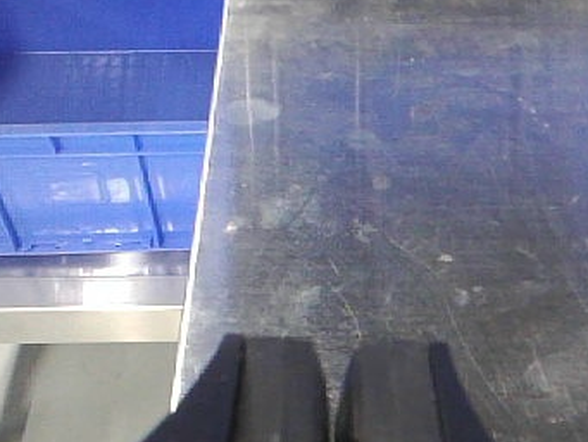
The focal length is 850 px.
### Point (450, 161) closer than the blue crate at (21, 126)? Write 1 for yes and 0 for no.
1

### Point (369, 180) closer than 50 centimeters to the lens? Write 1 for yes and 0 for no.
1

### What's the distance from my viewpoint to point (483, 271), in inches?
12.4 inches

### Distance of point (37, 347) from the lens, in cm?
126.5 centimeters

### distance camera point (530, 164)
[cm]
35.1 centimeters

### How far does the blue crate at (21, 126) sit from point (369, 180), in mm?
458 millimeters

